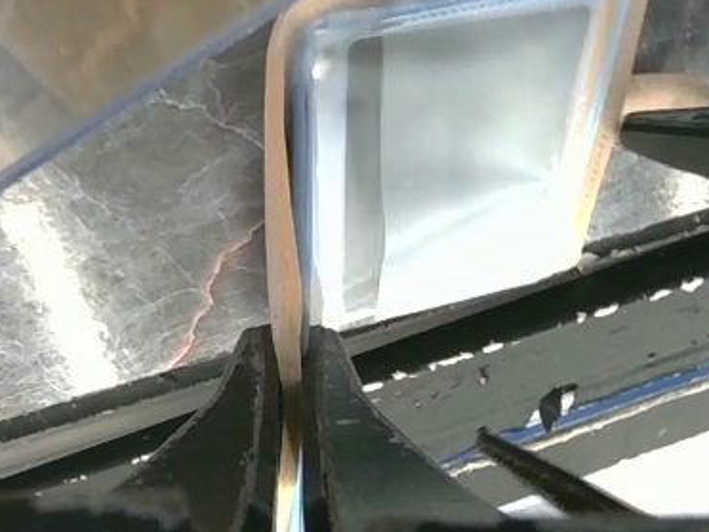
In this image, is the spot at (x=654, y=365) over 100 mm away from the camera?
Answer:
yes
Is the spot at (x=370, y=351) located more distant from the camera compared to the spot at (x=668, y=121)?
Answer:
yes
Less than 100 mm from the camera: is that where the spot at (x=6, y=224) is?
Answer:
no
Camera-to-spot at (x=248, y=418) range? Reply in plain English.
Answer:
The image puts the spot at (x=248, y=418) at a depth of 100 mm.
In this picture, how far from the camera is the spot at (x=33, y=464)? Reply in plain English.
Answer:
The distance between the camera and the spot at (x=33, y=464) comes out to 237 mm.
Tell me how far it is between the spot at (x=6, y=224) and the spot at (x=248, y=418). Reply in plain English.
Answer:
Straight-line distance, the spot at (x=6, y=224) to the spot at (x=248, y=418): 102 mm.
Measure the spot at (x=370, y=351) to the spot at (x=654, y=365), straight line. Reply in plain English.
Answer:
The vector from the spot at (x=370, y=351) to the spot at (x=654, y=365) has a length of 123 mm.
